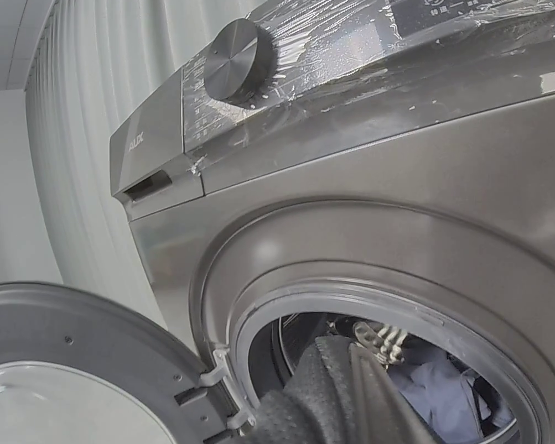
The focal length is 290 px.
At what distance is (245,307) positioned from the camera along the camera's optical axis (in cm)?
28.6

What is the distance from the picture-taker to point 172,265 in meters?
0.34

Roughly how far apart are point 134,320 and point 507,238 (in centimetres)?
36.4

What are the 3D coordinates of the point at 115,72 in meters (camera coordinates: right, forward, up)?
(-0.843, 1.272, 0.718)

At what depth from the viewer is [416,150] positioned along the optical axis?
13.6cm

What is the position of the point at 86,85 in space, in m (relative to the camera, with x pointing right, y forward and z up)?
(-1.235, 1.559, 0.809)

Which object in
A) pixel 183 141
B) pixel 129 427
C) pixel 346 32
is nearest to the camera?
pixel 346 32

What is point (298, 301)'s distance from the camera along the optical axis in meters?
0.23

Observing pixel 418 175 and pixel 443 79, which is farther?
pixel 418 175

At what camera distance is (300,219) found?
207 millimetres

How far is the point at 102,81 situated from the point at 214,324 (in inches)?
65.05

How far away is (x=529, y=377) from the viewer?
0.13 m

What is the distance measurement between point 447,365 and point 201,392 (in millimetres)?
375

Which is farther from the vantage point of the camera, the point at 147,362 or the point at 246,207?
the point at 147,362

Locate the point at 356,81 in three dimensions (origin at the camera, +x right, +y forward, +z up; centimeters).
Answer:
(4.0, 13.9, 7.6)

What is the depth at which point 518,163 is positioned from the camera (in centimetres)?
10.5

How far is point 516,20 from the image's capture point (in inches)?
3.15

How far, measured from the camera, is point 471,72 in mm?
104

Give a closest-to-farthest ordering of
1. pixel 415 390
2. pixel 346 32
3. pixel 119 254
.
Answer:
pixel 346 32 < pixel 415 390 < pixel 119 254

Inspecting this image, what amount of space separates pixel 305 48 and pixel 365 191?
0.10 metres

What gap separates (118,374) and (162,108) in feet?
0.96

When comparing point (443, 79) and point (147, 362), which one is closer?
point (443, 79)

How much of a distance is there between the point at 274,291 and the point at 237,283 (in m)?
0.05
